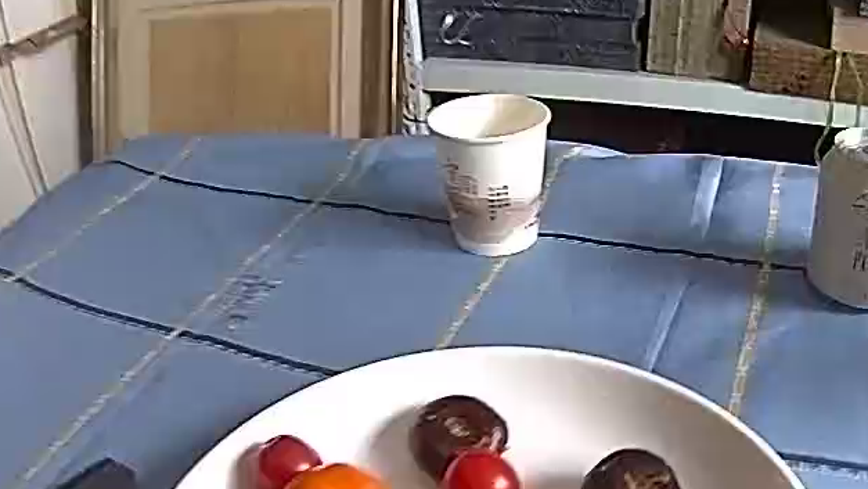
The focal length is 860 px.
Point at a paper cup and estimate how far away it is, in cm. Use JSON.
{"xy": [490, 140], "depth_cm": 47.5}
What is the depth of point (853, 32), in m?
1.162
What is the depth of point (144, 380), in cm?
43.9
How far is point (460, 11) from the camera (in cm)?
136.9
